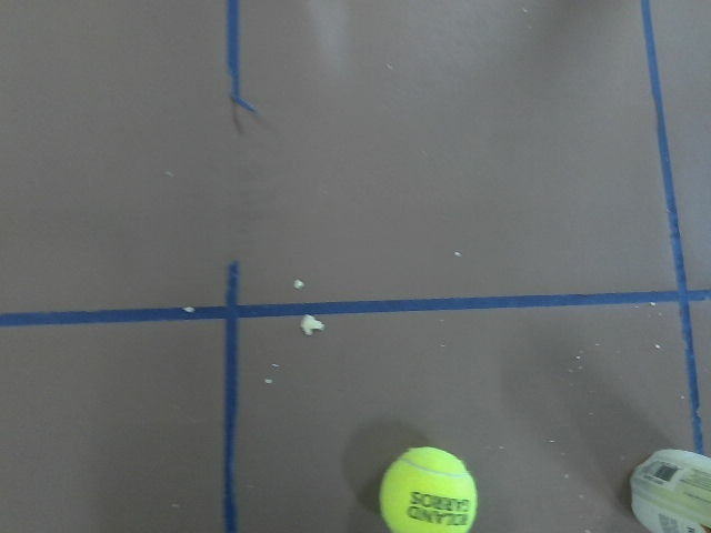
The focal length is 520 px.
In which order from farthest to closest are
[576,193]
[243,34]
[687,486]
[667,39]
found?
[667,39], [576,193], [243,34], [687,486]

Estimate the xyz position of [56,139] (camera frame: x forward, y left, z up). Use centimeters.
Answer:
(39.5, 23.0, 10.0)

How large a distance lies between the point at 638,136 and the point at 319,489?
1.382 ft

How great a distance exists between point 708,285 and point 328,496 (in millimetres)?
388

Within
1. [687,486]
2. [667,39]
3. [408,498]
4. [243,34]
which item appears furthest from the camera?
[667,39]

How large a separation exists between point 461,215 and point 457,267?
4.4 cm

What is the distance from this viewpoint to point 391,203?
0.432 m

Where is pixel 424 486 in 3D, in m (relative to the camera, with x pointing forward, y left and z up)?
(0.355, -0.048, -0.150)

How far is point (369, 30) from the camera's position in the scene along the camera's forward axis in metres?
0.448

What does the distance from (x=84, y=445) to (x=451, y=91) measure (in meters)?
0.408

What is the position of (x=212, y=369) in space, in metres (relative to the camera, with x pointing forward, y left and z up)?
(0.393, 0.109, -0.077)

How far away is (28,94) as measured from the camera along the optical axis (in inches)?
15.59

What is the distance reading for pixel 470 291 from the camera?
435 millimetres

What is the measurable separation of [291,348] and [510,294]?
190 mm

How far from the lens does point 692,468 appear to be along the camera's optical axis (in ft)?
1.278

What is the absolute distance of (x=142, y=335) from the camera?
38.8 centimetres

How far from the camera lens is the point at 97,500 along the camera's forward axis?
1.212ft

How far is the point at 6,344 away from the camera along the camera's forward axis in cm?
37.3

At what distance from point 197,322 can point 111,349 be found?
6.4 centimetres

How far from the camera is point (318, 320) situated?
1.349ft

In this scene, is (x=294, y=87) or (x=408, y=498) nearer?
(x=408, y=498)

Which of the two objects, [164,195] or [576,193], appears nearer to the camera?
[164,195]

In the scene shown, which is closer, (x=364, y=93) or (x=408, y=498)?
(x=408, y=498)
